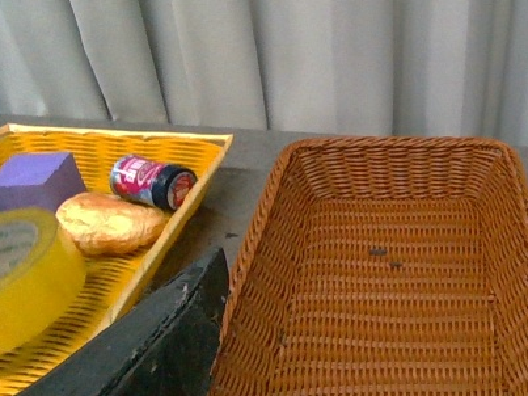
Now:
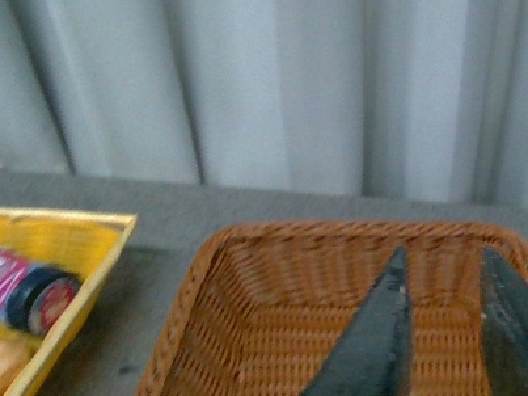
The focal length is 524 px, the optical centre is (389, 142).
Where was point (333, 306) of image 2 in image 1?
[373, 198]
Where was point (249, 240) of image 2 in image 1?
[313, 149]
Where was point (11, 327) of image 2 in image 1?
[153, 203]
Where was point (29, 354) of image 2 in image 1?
[168, 217]
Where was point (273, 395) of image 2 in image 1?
[333, 245]
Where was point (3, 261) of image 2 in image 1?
[144, 161]
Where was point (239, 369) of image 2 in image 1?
[309, 232]
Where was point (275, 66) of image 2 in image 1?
[328, 31]
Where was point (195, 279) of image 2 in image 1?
[280, 169]
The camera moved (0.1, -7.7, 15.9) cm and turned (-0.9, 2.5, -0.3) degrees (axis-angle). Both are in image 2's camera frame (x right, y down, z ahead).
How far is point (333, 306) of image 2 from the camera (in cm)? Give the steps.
Same point in image 1: (373, 198)
Lens distortion: small
With the camera's turn undone = (373, 198) rotated by (0.9, -2.5, 0.3) degrees = (350, 190)
Shift in y = 190 − 306 = -116 px
Pixels from centre = 190 − 142 = 48 px
Depth = (focal length × move down − pixels from centre × move ahead) / shift = (524 × (-7.7) − 48 × 15.9) / (-116) = (-4034.8 − 763.2) / (-116) = -4798 / (-116) = 41.4 cm
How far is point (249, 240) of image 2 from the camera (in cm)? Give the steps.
Same point in image 1: (313, 149)
Lens distortion: small
With the camera's turn undone = (313, 149) rotated by (0.9, -2.5, 0.3) degrees = (289, 140)
Shift in y = 140 − 240 = -100 px
Pixels from centre = 140 − 142 = -2 px
Depth = (focal length × move down − pixels from centre × move ahead) / shift = (524 × (-7.7) − (-2) × 15.9) / (-100) = (-4034.8 − (-31.8)) / (-100) = -4003 / (-100) = 40.0 cm
